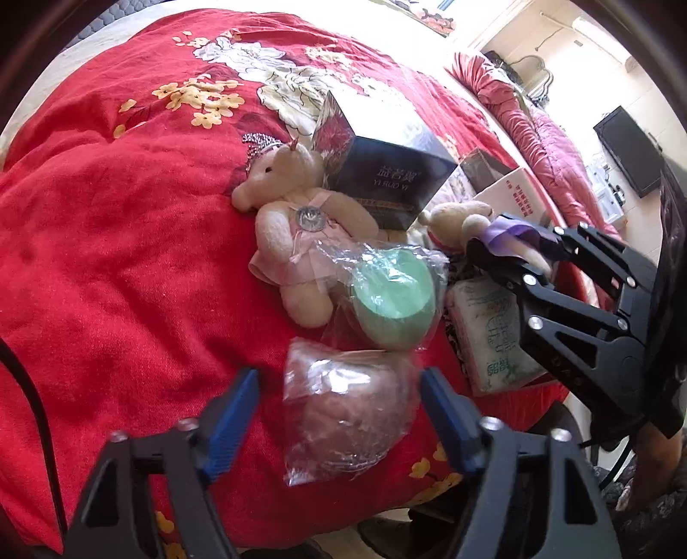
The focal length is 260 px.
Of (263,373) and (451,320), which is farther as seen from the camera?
(451,320)

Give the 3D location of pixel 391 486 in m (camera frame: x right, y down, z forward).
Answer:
(0.029, 0.105, 0.122)

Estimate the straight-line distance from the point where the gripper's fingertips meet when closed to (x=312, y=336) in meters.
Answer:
0.022

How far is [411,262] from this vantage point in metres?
0.121

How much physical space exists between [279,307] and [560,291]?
19.9cm

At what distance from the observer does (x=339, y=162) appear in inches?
5.15

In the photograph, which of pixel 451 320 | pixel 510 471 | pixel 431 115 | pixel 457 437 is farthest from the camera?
pixel 431 115

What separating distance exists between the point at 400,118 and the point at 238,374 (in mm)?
182

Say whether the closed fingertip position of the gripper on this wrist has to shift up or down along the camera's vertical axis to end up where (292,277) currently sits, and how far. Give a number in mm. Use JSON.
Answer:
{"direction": "up", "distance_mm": 46}

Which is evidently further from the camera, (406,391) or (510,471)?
(406,391)

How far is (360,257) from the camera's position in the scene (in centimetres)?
12.6

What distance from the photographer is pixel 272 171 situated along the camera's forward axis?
0.123 m

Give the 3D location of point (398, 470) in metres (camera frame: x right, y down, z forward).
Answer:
(0.032, 0.096, 0.125)

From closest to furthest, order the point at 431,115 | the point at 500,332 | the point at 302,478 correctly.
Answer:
the point at 302,478, the point at 500,332, the point at 431,115

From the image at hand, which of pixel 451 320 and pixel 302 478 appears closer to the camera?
pixel 302 478

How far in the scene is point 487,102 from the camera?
2.295 feet

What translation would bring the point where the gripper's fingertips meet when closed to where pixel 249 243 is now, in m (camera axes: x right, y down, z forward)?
(-0.049, -0.066, 0.003)

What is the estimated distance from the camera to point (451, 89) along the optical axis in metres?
0.560

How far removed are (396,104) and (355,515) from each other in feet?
1.463

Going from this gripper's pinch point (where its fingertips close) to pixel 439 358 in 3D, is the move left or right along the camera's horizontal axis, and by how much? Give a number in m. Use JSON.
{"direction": "right", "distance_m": 0.064}

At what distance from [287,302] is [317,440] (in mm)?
64

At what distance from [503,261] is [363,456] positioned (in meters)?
0.126

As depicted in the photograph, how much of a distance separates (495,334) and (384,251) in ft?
0.294

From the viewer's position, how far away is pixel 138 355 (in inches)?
3.53

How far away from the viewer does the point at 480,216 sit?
0.144 m

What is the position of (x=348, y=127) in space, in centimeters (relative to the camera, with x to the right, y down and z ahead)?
(0.4, -9.2, 11.8)

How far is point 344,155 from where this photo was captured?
12.6 centimetres
